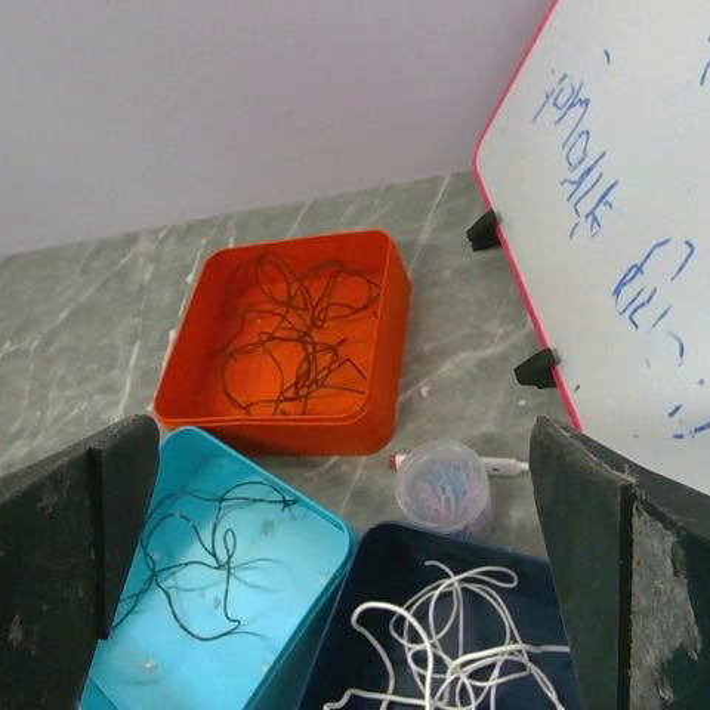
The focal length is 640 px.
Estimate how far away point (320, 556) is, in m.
0.457
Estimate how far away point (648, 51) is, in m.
0.395
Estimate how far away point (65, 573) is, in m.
0.104
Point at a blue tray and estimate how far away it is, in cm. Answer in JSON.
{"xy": [388, 577], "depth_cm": 43.1}
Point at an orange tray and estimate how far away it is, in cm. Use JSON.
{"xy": [283, 369], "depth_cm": 56.4}
